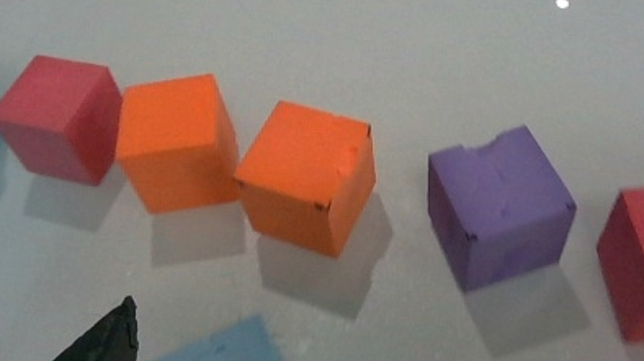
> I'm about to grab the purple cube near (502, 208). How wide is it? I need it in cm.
7.9 centimeters.
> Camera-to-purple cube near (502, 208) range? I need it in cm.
33.7 centimeters.
